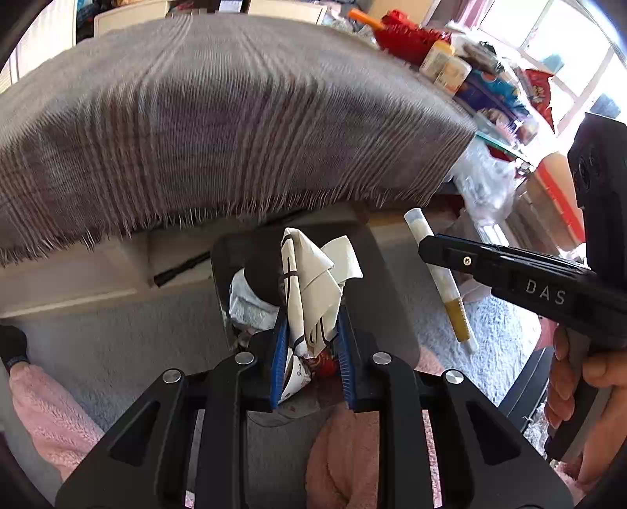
How far is the tube at (442, 282) from me, looking through this camera in centimetres? Leave out the unit. Don't guess: give 'unknown' if it isn't shown.
14.3
Verify: the point at (359, 388) has smaller depth from the camera than the point at (505, 173). Write 1 for yes and 0 for no.
1
Check: the grey striped fringed cloth at (235, 129) nearer than 7 centimeters to camera? Write 1 for yes and 0 for no. Don't guess: give 'unknown' if it isn't shown.
0
Work out how far the dark bin at (391, 313) is from the camera's viewpoint. Answer in centimetres. Leave out the unit. Don't guess: give 'unknown' if it isn't shown.
25.2
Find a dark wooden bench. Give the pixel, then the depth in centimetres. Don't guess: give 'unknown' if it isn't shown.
unknown
Are the camera and the point at (362, 403) separated by more than 10 centimeters? Write 1 for yes and 0 for no.
0
